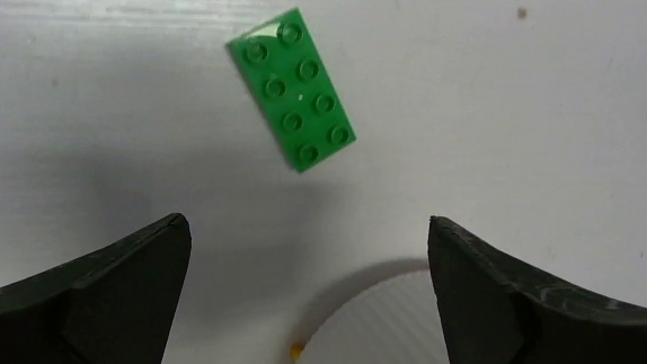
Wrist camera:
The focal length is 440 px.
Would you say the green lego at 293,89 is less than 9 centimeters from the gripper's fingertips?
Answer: yep
